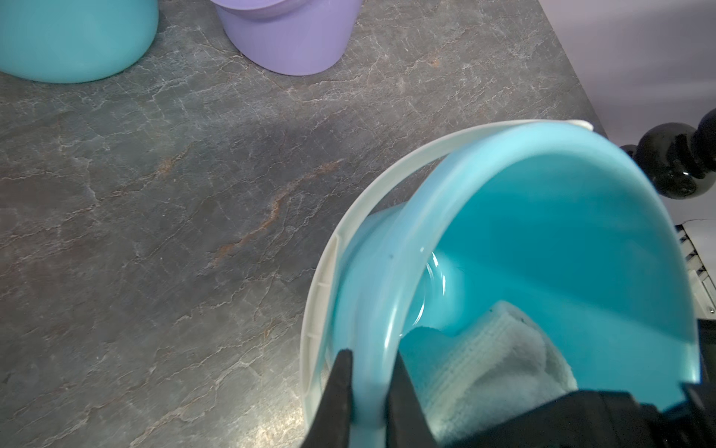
Which of these is closer to the viewer: the spot at pixel (295, 385) or the spot at pixel (628, 133)? Use a full sentence.
=> Between the spot at pixel (295, 385) and the spot at pixel (628, 133), the one more in the foreground is the spot at pixel (295, 385).
Please tell me the depth of the spot at pixel (548, 42) as seen from the camera. Round it. Use a full sentence.
=> The estimated depth of the spot at pixel (548, 42) from the camera is 48 cm.
Give me the range from the camera to the spot at pixel (75, 107). Round it. Use a full sentence.
=> Relative to the camera, the spot at pixel (75, 107) sits at a depth of 24 cm.
What depth would a depth sensor at the camera report for the spot at pixel (330, 23)? Round it. Use a full sentence.
=> The camera sees the spot at pixel (330, 23) at a depth of 26 cm.
Estimate depth: the spot at pixel (100, 59). Round it. Use a full sentence.
=> The spot at pixel (100, 59) has a depth from the camera of 23 cm.
